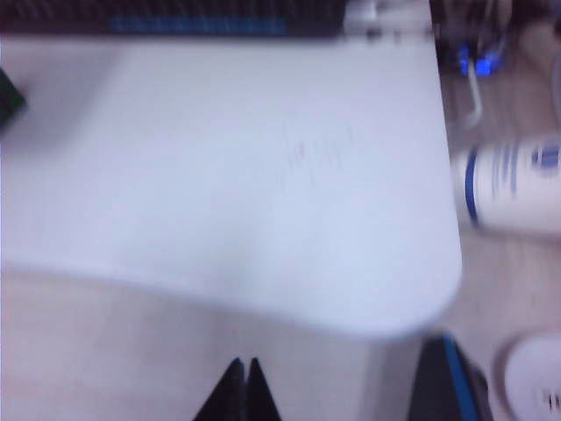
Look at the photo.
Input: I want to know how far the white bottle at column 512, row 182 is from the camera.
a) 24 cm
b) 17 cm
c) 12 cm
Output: a
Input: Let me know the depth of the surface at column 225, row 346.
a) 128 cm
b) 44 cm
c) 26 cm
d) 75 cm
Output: c
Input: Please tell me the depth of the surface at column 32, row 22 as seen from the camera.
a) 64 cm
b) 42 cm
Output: b
